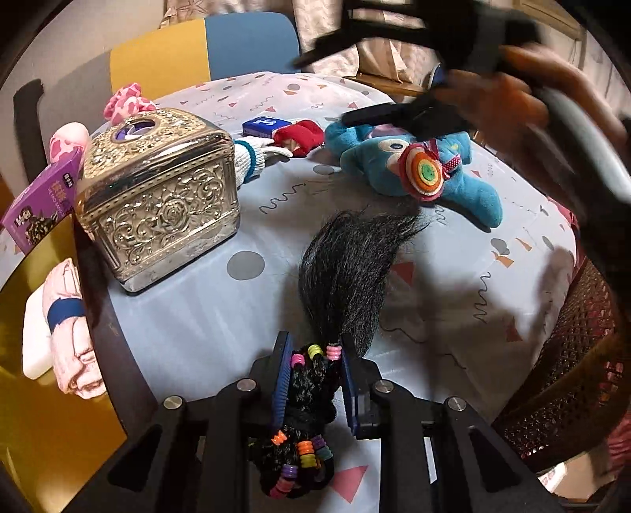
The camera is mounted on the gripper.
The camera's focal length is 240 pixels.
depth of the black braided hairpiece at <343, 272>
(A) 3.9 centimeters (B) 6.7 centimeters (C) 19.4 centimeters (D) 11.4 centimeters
D
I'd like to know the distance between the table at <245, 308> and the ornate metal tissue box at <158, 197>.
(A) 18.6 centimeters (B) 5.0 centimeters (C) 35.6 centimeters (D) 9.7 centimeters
D
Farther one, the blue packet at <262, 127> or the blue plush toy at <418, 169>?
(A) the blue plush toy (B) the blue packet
B
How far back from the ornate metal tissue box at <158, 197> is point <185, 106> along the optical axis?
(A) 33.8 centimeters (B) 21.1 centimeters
A
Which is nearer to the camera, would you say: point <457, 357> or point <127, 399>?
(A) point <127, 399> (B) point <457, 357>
A
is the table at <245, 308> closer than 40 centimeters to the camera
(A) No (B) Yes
B
